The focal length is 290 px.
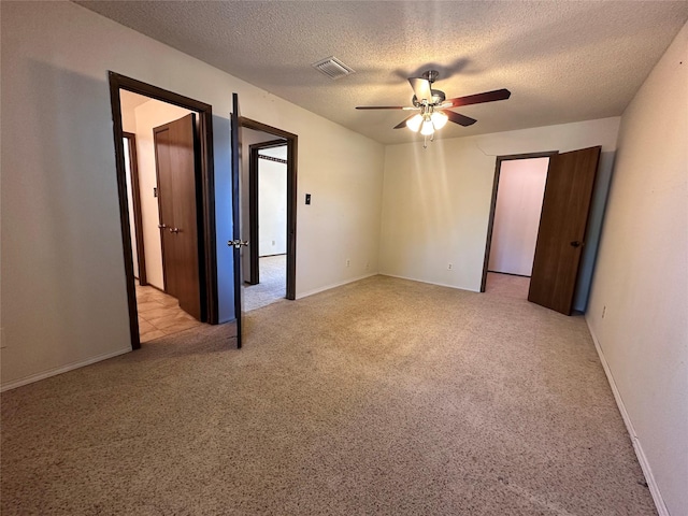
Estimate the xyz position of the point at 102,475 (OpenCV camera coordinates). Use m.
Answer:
(-1.09, 0.99, 1.29)

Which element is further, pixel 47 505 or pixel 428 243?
pixel 428 243

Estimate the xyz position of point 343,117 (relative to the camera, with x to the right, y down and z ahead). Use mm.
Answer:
(-7, -1855, 3770)

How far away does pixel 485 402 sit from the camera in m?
1.90

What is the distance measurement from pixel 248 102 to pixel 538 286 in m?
4.30

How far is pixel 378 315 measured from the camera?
11.1 ft

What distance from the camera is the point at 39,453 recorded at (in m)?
1.39

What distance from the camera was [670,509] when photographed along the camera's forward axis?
3.83 feet

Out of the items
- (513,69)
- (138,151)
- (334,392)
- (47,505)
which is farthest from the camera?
(138,151)

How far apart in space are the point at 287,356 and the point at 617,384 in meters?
2.44

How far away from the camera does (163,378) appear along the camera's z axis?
2012mm

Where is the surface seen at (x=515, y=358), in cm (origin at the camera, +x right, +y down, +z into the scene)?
(149, 87, 247)

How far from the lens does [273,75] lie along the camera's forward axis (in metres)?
2.67

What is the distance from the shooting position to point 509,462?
145 cm

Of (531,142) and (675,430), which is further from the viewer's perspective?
(531,142)

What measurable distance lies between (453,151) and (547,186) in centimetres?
144

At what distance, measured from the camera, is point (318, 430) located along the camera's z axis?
1609mm

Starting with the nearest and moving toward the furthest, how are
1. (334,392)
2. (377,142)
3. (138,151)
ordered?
(334,392), (138,151), (377,142)

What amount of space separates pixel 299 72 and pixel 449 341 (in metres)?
2.87

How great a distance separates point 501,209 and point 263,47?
18.2 feet

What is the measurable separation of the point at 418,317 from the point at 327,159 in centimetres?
246

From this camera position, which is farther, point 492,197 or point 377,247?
point 377,247

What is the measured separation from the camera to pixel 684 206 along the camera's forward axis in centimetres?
149
